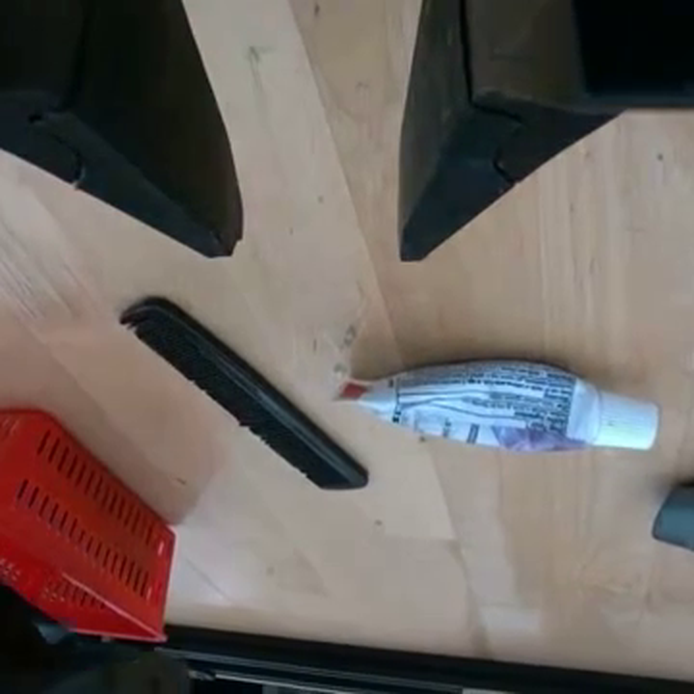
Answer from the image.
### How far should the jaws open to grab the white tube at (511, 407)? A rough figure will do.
0.03 m

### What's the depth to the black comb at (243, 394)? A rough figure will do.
0.24 m

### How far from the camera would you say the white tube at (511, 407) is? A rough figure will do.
0.20 m

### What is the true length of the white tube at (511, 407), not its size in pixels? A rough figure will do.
0.09 m

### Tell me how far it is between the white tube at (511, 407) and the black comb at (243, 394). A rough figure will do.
0.10 m

